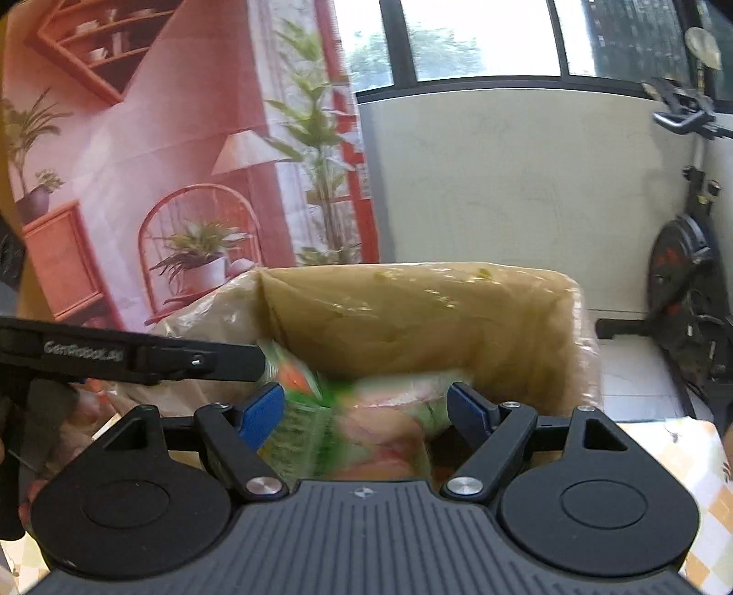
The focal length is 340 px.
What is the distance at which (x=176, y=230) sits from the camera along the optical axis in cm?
89.9

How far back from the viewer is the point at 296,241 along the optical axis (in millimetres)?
1183

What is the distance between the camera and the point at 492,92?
110.9 centimetres

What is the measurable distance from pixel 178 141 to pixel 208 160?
4.58 inches

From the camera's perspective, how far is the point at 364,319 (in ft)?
0.94

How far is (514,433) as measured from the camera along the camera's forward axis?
0.245 feet

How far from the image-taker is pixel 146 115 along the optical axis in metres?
0.73

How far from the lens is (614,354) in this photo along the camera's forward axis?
3.524ft

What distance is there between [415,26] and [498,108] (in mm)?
587

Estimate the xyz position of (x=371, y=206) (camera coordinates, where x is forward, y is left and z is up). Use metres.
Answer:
(1.343, -0.032, 0.392)

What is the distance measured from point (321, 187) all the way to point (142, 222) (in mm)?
636

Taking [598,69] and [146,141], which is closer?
[146,141]

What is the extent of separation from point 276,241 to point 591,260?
4.238ft

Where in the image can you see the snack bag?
(347, 425)

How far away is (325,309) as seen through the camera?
0.981 ft

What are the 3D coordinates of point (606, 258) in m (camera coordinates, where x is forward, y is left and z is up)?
(1.207, -1.056, 0.196)

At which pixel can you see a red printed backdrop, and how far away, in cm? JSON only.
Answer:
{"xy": [160, 160], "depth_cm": 80.6}

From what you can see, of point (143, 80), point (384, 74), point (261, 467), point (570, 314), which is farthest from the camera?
point (384, 74)

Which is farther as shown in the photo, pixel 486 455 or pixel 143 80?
pixel 143 80
